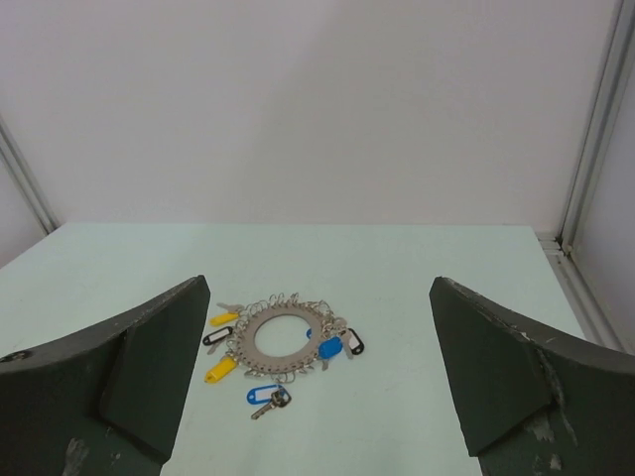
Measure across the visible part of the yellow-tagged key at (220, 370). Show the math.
True size ≈ 4.3 cm
Opposite edges: (208, 382), (232, 359)
Size in the image = √((232 - 208)² + (382 - 359)²) = 33 px
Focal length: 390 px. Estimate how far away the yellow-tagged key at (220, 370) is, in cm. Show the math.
Depth = focal length · true size / size in the image = 390 · 4.3 / 33 = 50.8 cm
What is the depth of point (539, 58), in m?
0.578
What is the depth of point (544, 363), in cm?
7.4
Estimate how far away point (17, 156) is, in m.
0.889
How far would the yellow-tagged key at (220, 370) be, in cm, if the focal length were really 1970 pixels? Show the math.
Depth = focal length · true size / size in the image = 1970 · 4.3 / 33 = 256.7 cm
